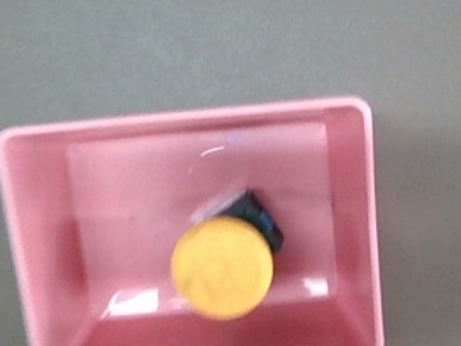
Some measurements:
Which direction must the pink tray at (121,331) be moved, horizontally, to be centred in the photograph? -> Right.
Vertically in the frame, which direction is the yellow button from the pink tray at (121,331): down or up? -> Up.
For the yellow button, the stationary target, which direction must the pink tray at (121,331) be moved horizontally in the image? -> Right.
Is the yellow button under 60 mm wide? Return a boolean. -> True
